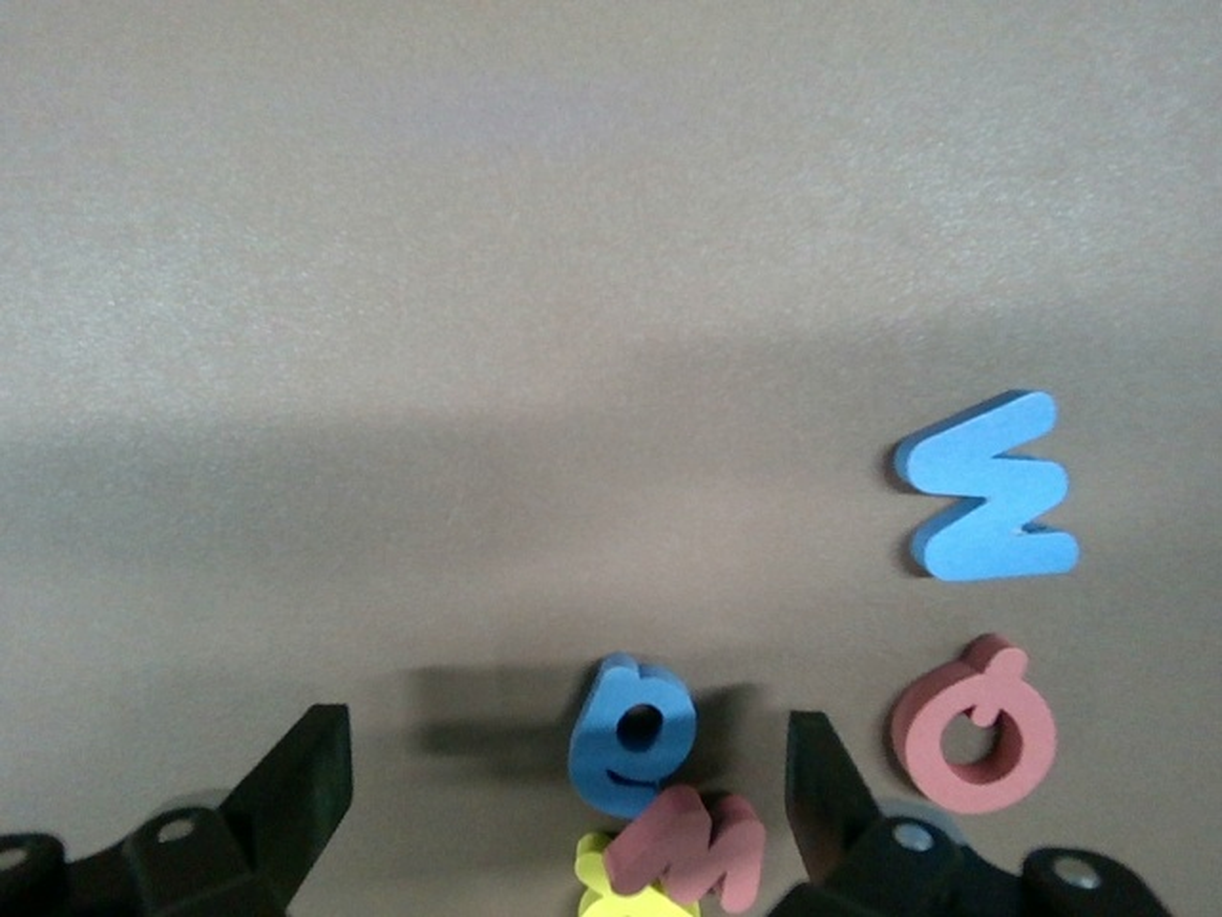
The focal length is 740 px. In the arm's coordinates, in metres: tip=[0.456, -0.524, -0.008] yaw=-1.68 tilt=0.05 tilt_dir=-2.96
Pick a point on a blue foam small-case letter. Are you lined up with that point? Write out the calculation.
Blue foam small-case letter: pixel (634, 730)
Going straight down, the gripper lands at: (570, 746)
Gap right in the picture ≈ 0.015 m
Gap up in the picture ≈ 0.004 m
Picture right, in the arm's axes = (cos(yaw), sin(yaw)) = (cos(-1.68), sin(-1.68)) = (-0.109, -0.994)
Picture up, in the arm's axes = (-sin(yaw), cos(yaw)) = (0.994, -0.109)
Move = gap right × picture right + gap up × picture up = 0.015 × (-0.109, -0.994) + 0.004 × (0.994, -0.109) = (0.002, -0.015) m
Goal = tip + move = (0.456, -0.524) + (0.002, -0.015) = (0.458, -0.539) m
Length of the move = √(0.002² + (-0.015)²) = 0.015 m
Lined up (within 0.02 m)? 0.015 < 0.02, so yes
